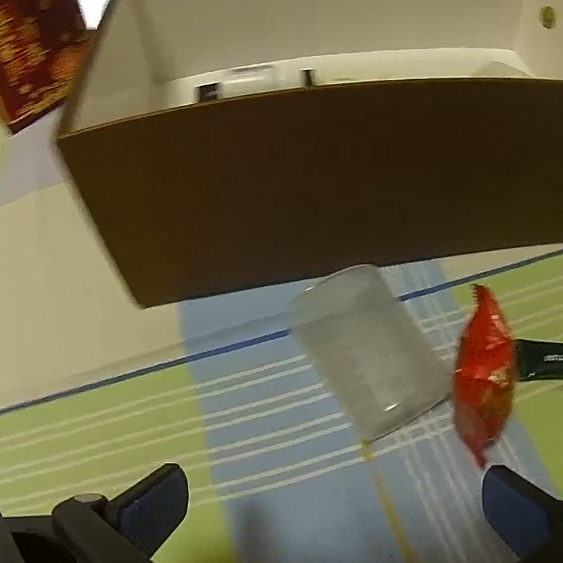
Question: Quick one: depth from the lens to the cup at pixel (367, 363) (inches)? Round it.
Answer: 9 in

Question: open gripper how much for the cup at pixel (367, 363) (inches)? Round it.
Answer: 2 in

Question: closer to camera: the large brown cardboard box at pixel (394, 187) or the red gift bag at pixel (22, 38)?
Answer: The large brown cardboard box

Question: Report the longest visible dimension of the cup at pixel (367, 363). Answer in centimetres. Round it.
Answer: 8 cm

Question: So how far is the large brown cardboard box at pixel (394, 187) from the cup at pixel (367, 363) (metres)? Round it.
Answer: 0.08 m

